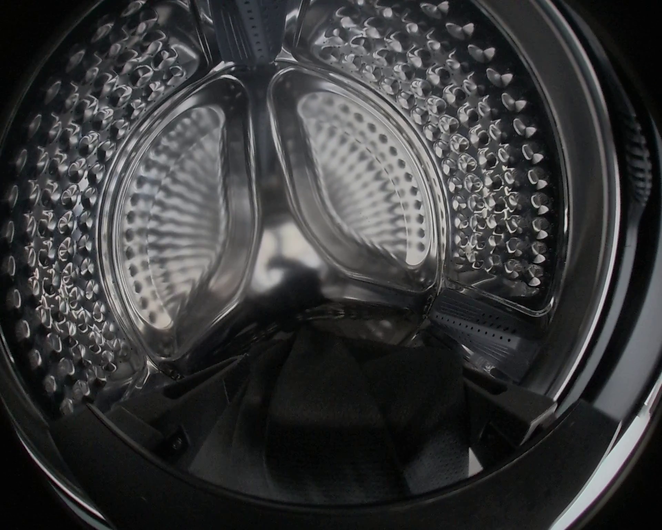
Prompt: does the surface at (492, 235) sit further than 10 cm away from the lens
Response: Yes.

